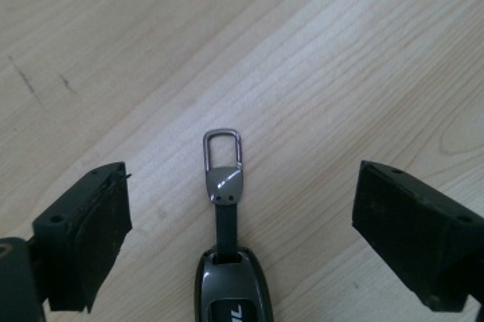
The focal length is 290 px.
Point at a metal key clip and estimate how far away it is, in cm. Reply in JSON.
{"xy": [225, 177], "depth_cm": 16.3}
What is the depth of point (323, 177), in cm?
16.5
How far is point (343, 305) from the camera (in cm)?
16.2
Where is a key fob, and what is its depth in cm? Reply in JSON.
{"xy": [231, 299], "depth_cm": 15.0}
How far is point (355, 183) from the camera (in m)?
0.16
